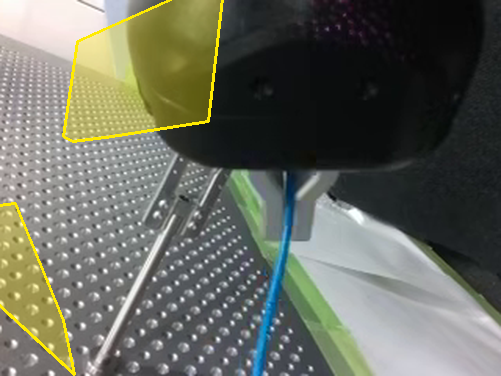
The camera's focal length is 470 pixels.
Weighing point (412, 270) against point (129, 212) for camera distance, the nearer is point (129, 212).
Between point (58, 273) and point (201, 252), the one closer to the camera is point (58, 273).
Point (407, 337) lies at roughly 51.3cm from the camera.
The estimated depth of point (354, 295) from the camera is 53.8cm.
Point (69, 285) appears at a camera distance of 33.0cm.
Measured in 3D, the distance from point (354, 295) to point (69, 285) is 32.5cm.
